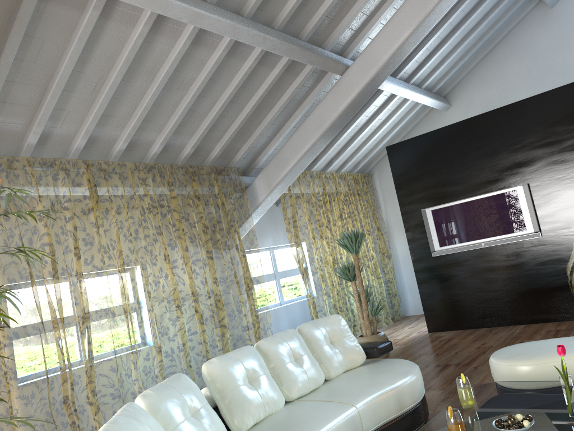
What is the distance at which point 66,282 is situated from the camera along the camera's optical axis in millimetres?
9120

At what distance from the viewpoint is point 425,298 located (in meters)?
6.69

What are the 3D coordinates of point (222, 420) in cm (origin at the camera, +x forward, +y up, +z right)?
(281, -116, -37)

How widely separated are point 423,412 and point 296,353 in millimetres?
942

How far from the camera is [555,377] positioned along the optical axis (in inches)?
122

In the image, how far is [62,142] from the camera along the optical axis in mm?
4439

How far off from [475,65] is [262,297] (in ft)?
20.3

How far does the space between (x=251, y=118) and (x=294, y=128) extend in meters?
0.87

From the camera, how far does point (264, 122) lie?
5.88m

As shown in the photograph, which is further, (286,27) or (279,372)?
(286,27)

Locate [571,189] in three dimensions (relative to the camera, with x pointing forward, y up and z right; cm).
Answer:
(558, 29, 319)

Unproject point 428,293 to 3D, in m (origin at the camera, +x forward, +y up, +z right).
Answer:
(6.66, -1.04, 1.90)

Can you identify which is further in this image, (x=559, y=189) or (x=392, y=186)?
(x=392, y=186)

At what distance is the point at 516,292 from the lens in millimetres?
5981

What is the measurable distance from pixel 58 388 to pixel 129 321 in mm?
1632

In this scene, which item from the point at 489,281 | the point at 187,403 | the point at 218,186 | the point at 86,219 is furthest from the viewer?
the point at 218,186

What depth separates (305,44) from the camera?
497cm

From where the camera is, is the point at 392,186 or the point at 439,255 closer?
the point at 439,255

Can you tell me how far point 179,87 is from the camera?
15.3 ft

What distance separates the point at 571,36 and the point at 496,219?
3085 mm

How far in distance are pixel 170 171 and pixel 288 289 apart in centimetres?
390

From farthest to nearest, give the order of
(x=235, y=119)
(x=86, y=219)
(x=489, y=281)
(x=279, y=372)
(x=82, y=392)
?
(x=86, y=219) → (x=82, y=392) → (x=489, y=281) → (x=235, y=119) → (x=279, y=372)

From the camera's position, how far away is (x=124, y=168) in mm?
9827
